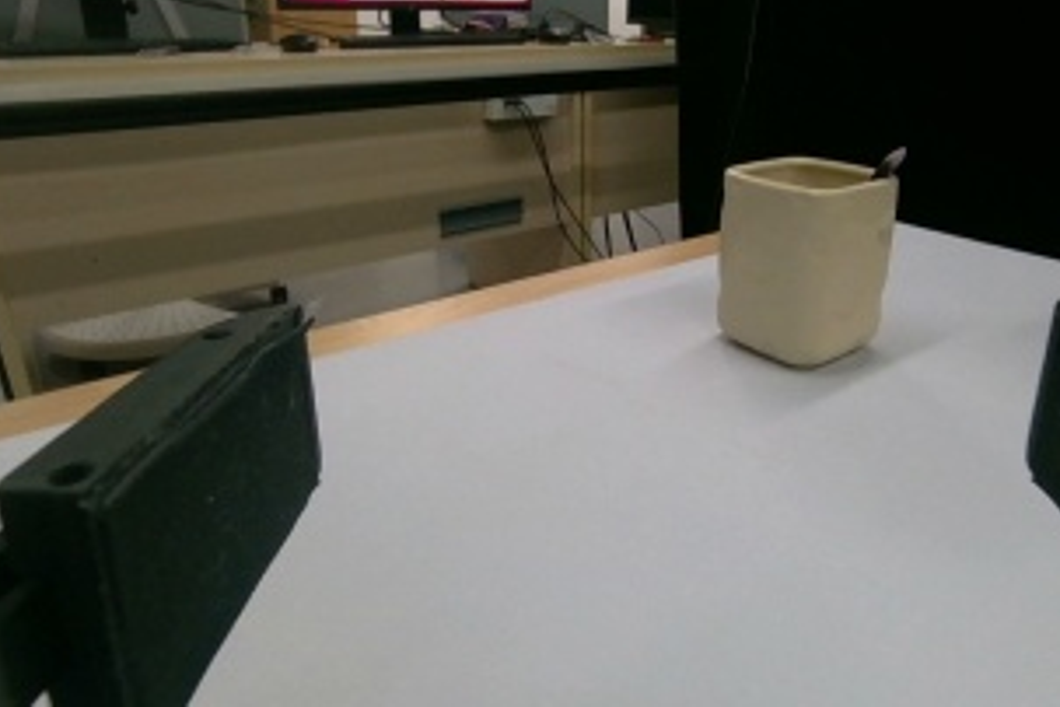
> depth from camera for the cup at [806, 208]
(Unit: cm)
Estimated at 40.8 cm.
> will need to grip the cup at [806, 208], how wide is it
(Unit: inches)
The cup at [806, 208]: about 3.8 in.
